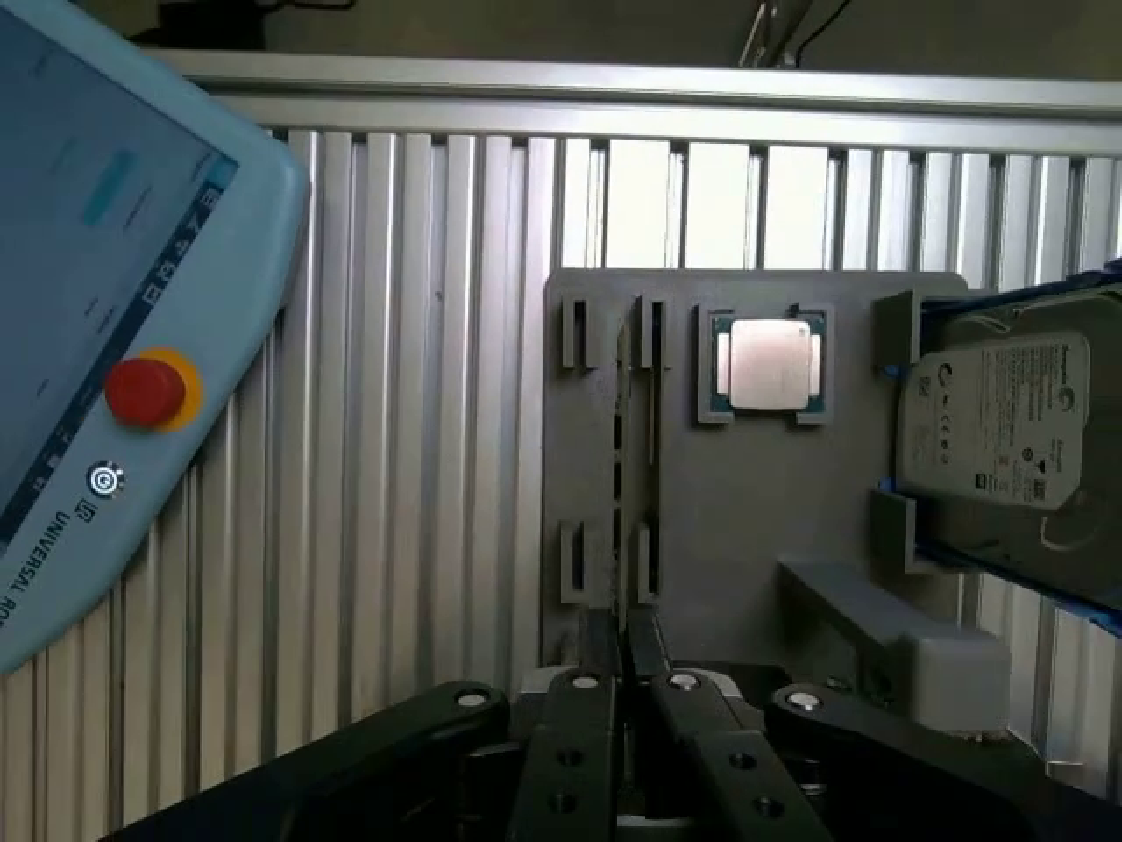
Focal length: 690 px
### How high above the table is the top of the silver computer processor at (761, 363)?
Its top is 0.8 inches up.

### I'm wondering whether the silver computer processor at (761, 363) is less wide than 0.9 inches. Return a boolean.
false

